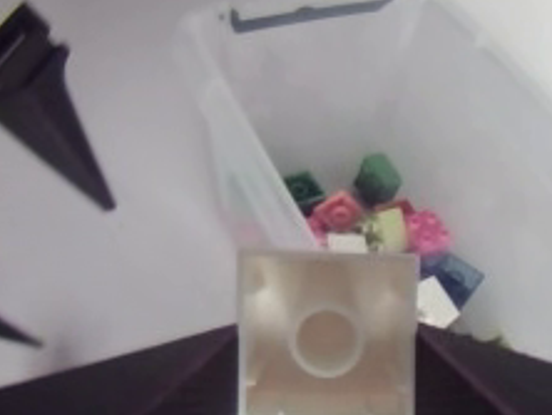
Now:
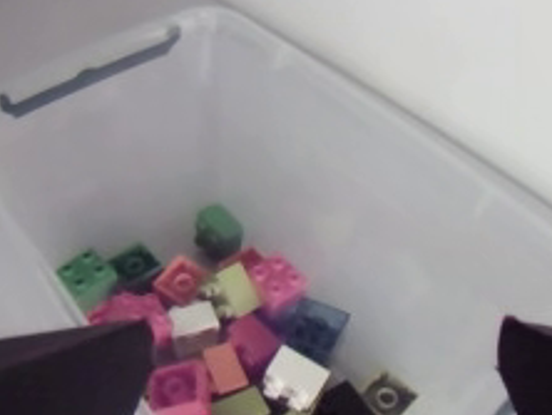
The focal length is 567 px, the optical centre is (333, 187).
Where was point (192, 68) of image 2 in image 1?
[396, 29]
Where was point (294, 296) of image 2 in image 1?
[439, 250]
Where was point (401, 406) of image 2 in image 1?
hidden
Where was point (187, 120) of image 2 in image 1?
[378, 73]
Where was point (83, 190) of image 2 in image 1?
[273, 112]
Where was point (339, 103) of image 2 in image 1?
[526, 90]
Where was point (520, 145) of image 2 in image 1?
out of view
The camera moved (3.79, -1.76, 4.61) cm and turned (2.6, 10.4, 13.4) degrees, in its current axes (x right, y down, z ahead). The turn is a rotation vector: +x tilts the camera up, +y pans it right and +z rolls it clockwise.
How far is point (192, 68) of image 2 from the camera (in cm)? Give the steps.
Same point in image 1: (396, 29)
Lens distortion: too large to triangulate
Depth ≈ 34.6 cm
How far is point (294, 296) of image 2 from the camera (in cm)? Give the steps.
Same point in image 1: (439, 250)
Lens distortion: small
Without the rotation = (439, 250) rotated by (-2.6, -10.4, -13.4) degrees = (351, 260)
Disparity in x = 351 - 294 = 57 px
Pixels from centre = 351 - 333 = 18 px
Depth = (focal length * move right - pixels from centre * move ahead) / disparity = (567 * 3.79 - 18 * 4.61) / 57 = (2148.93 - 82.98) / 57 = 2065.95 / 57 = 36.2 cm
